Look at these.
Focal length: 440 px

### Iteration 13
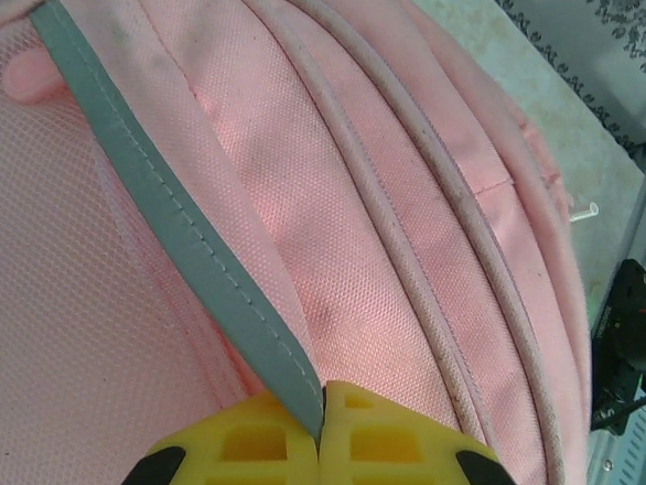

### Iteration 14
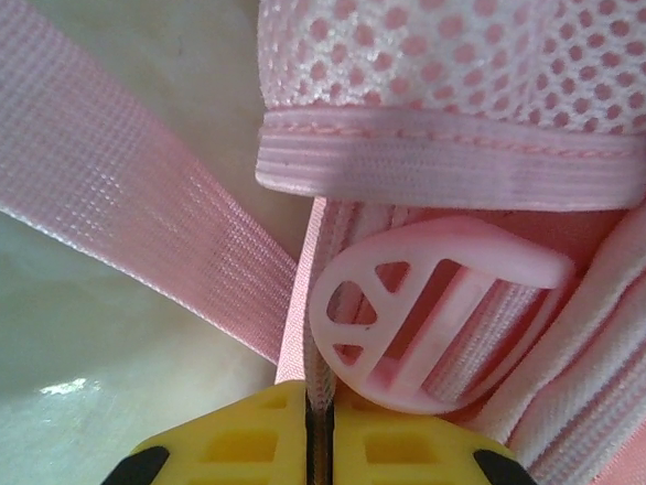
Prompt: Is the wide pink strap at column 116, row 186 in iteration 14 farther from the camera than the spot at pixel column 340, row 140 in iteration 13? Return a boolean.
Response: False

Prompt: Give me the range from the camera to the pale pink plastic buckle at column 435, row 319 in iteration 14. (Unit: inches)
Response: 2.5 in

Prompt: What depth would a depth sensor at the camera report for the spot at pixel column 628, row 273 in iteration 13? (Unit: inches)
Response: 20.2 in

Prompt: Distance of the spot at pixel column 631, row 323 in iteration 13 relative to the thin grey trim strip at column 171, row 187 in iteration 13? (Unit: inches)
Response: 21.1 in

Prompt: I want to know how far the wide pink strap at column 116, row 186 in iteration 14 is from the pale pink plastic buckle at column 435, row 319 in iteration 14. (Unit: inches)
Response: 2.4 in

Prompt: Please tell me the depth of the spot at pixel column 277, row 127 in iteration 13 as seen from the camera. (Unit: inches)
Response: 4.4 in

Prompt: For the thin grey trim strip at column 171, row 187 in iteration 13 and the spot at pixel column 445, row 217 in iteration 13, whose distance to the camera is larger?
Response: The spot at pixel column 445, row 217 in iteration 13

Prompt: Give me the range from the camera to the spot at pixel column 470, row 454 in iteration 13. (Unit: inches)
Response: 2.5 in

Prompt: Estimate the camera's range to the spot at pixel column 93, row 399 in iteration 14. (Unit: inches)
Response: 3.6 in

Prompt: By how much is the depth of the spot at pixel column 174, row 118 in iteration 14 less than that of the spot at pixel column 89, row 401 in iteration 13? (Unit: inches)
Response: 1.1 in

